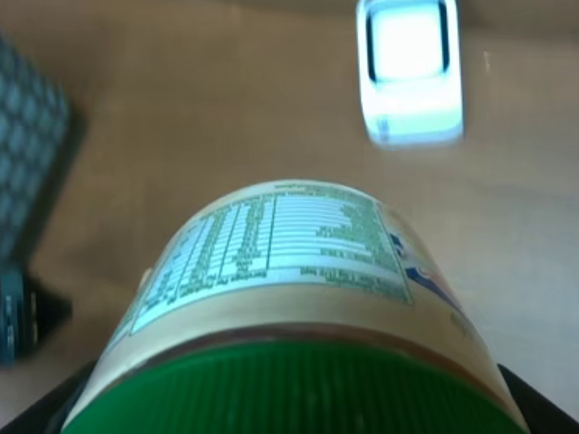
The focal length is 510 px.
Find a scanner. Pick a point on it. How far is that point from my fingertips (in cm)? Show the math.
Where the fingertips would meet: pixel (307, 389), depth ≈ 9.5 cm
Scanner: pixel (408, 59), depth ≈ 44.3 cm
Ahead = object depth - fingertip depth = 44.3 - 9.5 = 34.8 cm
Right of the fingertips ≈ 8.9 cm
Down from the fingertips ≈ -16.2 cm
Straight-line distance = √(ahead² + right² + down²) = √(34.8² + 8.9² + (-16.2)²) = 39.4 cm
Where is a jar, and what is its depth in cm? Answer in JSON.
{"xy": [280, 277], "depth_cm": 7.4}
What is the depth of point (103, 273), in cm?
56.2
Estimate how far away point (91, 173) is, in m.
0.611
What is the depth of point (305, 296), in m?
0.069
